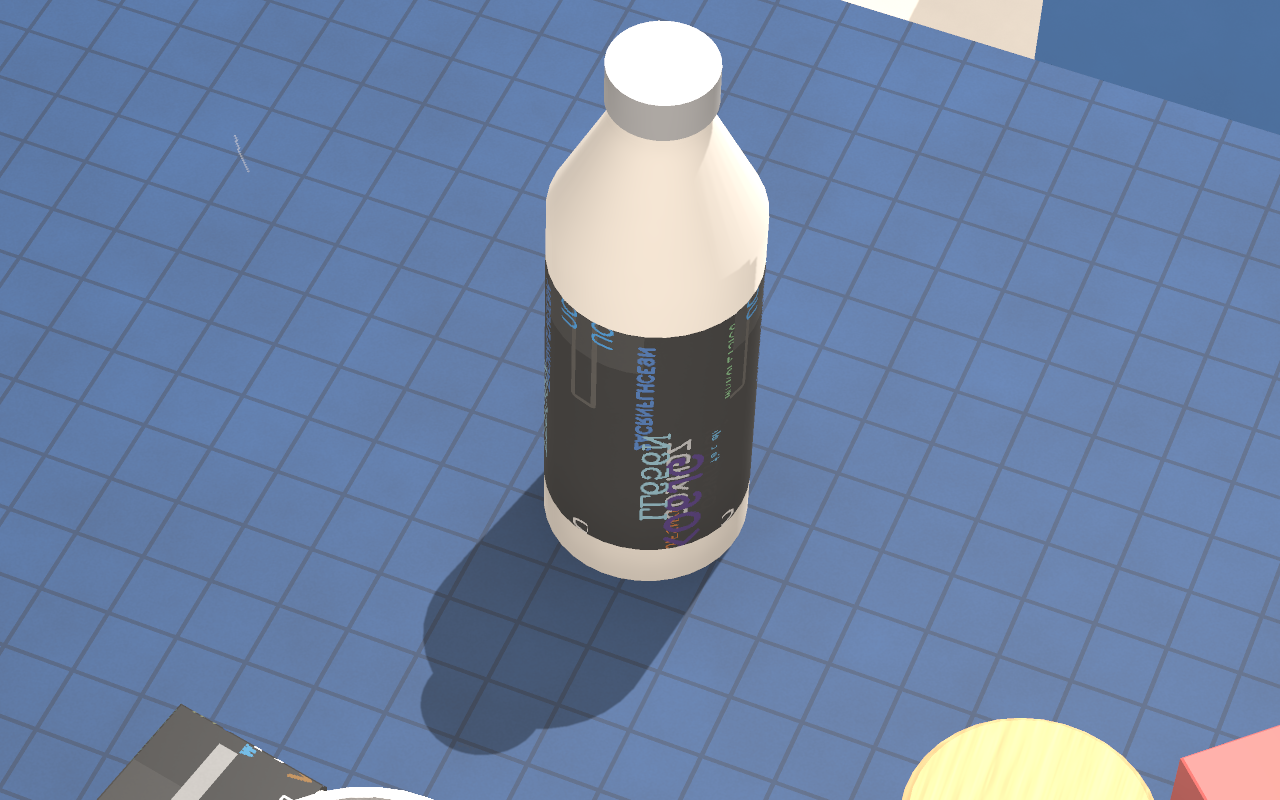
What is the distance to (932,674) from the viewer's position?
3.532 feet

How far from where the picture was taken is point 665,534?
1078mm

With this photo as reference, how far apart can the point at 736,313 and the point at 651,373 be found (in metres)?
0.028

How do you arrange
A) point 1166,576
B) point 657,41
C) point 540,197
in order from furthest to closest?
point 540,197 → point 1166,576 → point 657,41

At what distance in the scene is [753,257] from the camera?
3.302 ft

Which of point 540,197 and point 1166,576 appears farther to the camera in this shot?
point 540,197

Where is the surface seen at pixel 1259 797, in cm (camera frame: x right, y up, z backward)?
(16.3, -10.5, -100.6)

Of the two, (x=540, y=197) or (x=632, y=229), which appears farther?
(x=540, y=197)

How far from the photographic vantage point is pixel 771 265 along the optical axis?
1.171 m

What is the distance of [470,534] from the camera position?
3.621ft

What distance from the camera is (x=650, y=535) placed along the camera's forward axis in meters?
1.078

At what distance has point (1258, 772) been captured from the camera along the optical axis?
1011 mm

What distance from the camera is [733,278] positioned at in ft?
3.291

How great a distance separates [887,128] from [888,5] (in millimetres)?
1352

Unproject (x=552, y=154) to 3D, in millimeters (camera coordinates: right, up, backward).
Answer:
(-27, 77, -1198)

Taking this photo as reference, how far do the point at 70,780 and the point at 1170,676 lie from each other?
308mm

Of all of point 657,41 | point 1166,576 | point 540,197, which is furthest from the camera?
point 540,197

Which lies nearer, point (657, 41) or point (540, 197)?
point (657, 41)

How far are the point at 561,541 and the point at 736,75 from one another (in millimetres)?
195

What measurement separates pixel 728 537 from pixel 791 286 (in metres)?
0.102

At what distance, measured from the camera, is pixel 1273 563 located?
110.4cm

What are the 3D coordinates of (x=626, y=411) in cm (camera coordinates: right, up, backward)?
(-0.4, -0.3, -103.5)

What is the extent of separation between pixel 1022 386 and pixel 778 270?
8.5 centimetres
